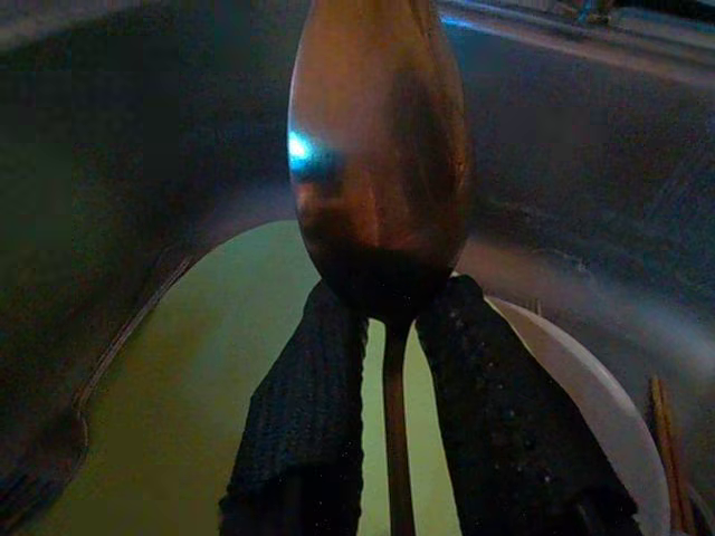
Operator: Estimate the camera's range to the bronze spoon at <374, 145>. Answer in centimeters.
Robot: 8.1 centimeters.
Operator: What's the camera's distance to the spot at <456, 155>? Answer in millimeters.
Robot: 84 millimeters.
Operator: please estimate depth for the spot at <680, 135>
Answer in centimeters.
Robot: 26.8 centimeters.
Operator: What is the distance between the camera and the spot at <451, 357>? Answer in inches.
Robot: 3.0 inches.
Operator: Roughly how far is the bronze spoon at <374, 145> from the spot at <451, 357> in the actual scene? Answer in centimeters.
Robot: 4.0 centimeters.
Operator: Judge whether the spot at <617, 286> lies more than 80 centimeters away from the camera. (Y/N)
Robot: N.
